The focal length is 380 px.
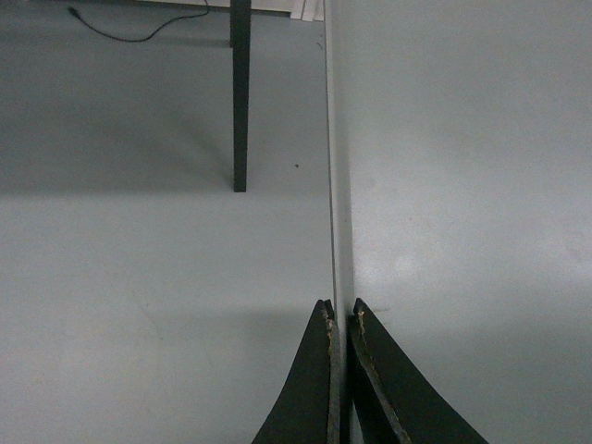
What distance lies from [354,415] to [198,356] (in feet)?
2.86

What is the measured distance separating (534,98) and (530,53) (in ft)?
0.06

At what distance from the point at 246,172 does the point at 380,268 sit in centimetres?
93.9

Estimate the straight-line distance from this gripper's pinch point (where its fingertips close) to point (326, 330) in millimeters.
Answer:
19

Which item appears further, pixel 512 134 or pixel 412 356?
pixel 512 134

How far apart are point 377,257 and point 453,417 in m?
0.05

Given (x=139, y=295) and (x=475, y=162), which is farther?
(x=139, y=295)

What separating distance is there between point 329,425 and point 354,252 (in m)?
0.06

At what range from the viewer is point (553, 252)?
4.57 inches

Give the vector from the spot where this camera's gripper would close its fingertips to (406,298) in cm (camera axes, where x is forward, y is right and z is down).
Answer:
(0.7, 2.0, -0.3)

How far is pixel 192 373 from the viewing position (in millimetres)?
861

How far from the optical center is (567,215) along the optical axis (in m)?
0.12

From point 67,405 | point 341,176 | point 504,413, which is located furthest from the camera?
point 67,405

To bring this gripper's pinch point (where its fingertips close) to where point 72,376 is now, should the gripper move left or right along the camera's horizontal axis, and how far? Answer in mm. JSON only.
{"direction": "left", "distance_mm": 529}

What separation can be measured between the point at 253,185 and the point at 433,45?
3.120ft

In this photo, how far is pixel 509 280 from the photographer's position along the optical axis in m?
0.11

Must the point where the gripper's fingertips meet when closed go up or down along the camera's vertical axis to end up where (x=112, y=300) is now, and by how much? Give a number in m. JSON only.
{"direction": "down", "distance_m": 0.150}

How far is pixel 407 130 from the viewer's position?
0.411ft

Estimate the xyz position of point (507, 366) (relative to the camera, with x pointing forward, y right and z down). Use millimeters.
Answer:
(104, 56, 39)

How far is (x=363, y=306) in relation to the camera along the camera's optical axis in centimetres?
9.1

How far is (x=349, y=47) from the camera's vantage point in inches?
5.20

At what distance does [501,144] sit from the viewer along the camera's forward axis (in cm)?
12.7

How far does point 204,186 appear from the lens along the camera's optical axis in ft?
3.43

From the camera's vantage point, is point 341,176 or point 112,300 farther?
point 112,300

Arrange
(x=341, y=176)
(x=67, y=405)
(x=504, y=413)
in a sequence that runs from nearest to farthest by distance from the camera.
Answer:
(x=504, y=413) → (x=341, y=176) → (x=67, y=405)

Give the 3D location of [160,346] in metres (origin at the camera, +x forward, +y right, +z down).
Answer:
(0.872, -0.342, 0.276)

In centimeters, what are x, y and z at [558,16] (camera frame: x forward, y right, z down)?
(14.3, 9.6, -8.2)
